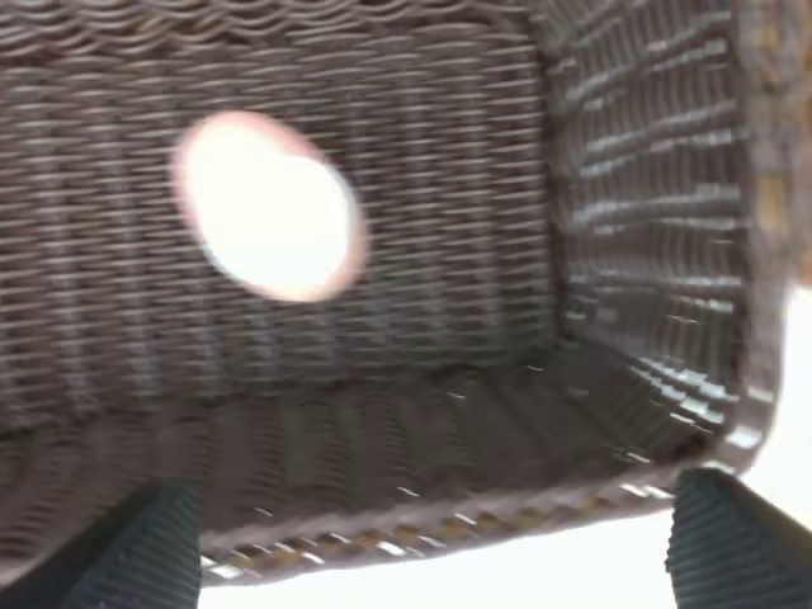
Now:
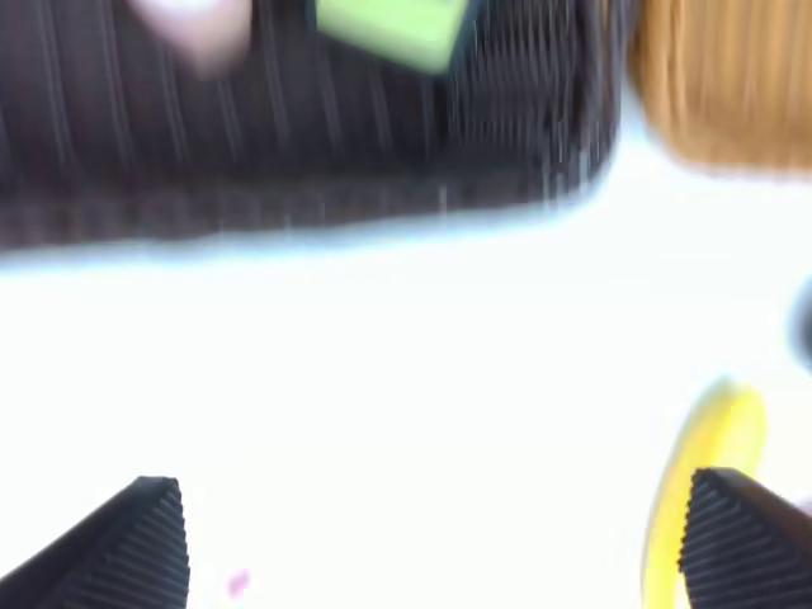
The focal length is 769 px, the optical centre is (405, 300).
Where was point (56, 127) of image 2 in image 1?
[146, 366]
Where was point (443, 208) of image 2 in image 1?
[586, 519]
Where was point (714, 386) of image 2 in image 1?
out of view
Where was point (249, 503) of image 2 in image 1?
out of view
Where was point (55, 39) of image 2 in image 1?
[144, 273]
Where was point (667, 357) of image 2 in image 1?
out of view
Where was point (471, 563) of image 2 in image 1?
out of view
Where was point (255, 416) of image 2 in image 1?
out of view
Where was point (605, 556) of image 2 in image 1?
out of view
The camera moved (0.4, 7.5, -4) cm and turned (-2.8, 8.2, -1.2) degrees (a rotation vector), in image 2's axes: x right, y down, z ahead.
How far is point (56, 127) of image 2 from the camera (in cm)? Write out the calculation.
In image 1: (146, 366)
Lens distortion: small
Without the rotation = (146, 366) rotated by (2.8, -8.2, 1.2) degrees = (16, 324)
Parallax in y = 324 - 127 = 197 px
Pixels from centre = 324 - 300 = 24 px
Depth = (focal length * move down - pixels from centre * move ahead) / parallax = (769 * 7.5 - 24 * (-4)) / 197 = (5767.5 - (-96)) / 197 = 5863.5 / 197 = 29.8 cm
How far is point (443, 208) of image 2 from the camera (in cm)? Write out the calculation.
In image 1: (586, 519)
Lens distortion: small
Without the rotation = (586, 519) rotated by (2.8, -8.2, 1.2) degrees = (467, 477)
Parallax in y = 477 - 208 = 269 px
Pixels from centre = 477 - 300 = 177 px
Depth = (focal length * move down - pixels from centre * move ahead) / parallax = (769 * 7.5 - 177 * (-4)) / 269 = (5767.5 - (-708)) / 269 = 6475.5 / 269 = 24.1 cm
